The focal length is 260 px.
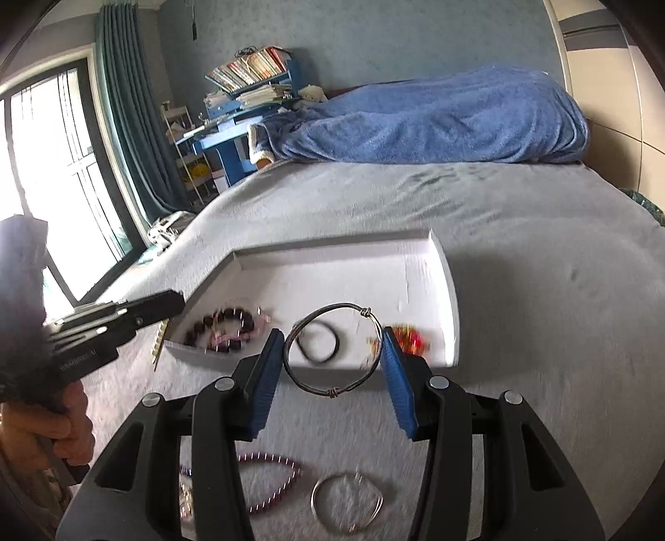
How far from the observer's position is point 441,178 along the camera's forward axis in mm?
555

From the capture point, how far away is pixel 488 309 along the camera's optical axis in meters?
0.220

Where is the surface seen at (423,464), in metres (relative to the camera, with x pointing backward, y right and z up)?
(-0.127, 0.062, -0.127)

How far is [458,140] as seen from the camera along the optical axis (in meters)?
0.705

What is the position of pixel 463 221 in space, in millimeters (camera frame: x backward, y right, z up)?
(-377, 221, 85)

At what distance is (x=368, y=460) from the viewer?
14.0 cm

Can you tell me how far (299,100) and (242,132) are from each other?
442 mm

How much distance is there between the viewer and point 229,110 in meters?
1.499

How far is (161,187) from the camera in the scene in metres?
1.637

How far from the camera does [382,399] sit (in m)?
0.178

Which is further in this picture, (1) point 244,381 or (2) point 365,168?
(2) point 365,168

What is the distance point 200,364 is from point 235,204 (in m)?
0.549

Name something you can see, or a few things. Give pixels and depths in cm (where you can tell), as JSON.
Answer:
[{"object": "white tray", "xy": [451, 291], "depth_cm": 20.6}, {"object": "soft grey bedspread", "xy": [540, 291], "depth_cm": 21.4}, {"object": "springy wire bangle", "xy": [332, 351]}]

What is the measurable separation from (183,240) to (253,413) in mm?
608

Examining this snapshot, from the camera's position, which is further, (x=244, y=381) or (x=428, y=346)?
(x=428, y=346)

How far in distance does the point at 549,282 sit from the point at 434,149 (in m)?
0.699

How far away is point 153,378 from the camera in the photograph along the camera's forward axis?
23.4 centimetres
